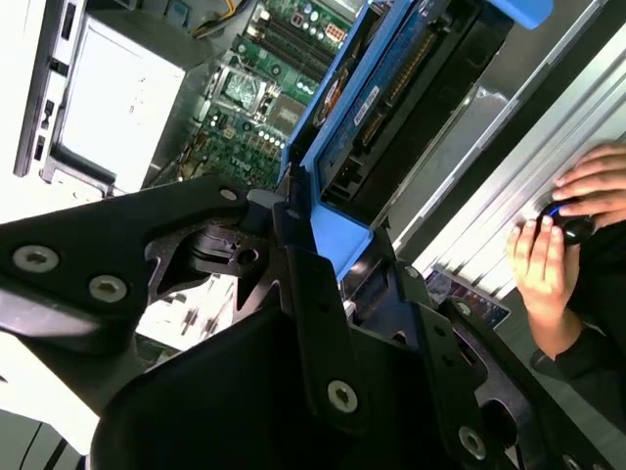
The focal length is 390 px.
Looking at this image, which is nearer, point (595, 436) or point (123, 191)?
point (123, 191)

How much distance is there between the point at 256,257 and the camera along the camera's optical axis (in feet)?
0.364

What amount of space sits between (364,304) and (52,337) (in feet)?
0.299

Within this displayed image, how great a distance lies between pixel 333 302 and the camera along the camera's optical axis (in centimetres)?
8.6

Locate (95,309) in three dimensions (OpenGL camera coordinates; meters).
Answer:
(-0.035, -0.012, -0.062)

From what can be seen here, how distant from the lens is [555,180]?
0.509 meters

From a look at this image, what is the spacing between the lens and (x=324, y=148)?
157 millimetres

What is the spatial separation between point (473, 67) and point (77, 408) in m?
0.131

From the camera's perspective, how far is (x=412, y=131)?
0.426 ft

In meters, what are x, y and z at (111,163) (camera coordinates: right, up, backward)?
(-0.179, 0.063, -0.346)

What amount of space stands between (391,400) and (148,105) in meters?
0.318

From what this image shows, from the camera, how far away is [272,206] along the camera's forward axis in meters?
0.121

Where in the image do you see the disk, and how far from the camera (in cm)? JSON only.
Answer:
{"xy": [376, 93], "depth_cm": 12.9}

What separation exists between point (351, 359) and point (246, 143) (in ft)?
1.421

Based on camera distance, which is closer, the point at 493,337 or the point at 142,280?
the point at 142,280

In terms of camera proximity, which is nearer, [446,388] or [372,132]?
[446,388]

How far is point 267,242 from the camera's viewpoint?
0.111 m

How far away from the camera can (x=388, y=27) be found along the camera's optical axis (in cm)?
13.7

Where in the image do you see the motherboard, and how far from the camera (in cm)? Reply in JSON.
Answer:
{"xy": [249, 107], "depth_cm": 45.1}
